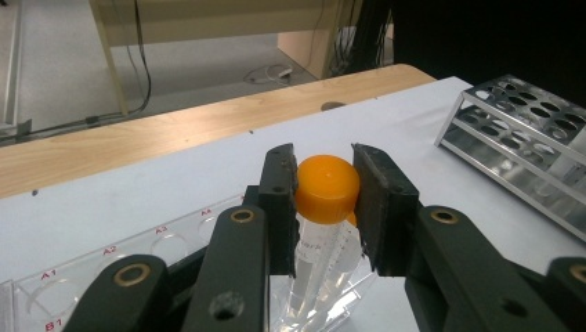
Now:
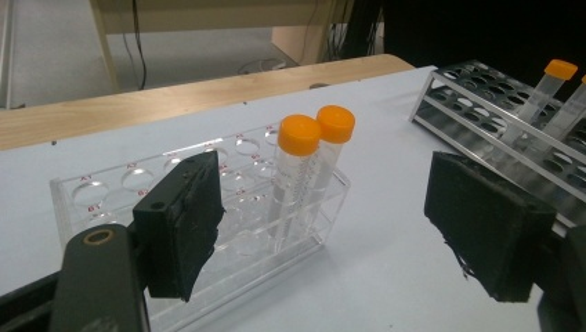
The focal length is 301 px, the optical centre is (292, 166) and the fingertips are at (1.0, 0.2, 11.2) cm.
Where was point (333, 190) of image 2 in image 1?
[363, 272]
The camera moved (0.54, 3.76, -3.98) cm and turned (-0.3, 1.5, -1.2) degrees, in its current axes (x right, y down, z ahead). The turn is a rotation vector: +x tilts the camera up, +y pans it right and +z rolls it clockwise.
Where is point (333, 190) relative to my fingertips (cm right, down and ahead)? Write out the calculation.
Same point in image 1: (363, 272)
Lens distortion: small
Without the rotation = (363, 272) rotated by (0.3, -1.5, 1.2) degrees = (352, 271)
Parallax in y = 271 - 190 = 81 px
Pixels from centre = 271 - 166 = 105 px
Depth = (focal length * move down - pixels from centre * move ahead) / parallax = (301 * 3.76 - 105 * (-3.98)) / 81 = (1131.76 - (-417.9)) / 81 = 1549.66 / 81 = 19.1 cm
Right of the camera = (x - centre x) * depth / focal length = (333 - 292) * 19.1 / 301 = 2.6 cm
Down from the camera = (y - centre y) * depth / focal length = (190 - 166) * 19.1 / 301 = 1.5 cm
From the fingertips = (right, down, depth) - fingertips = (2.6, 1.5, 19.1) - (1.0, 0.2, 11.2) = (1.6, 1.3, 7.9) cm
Between the fingers? no
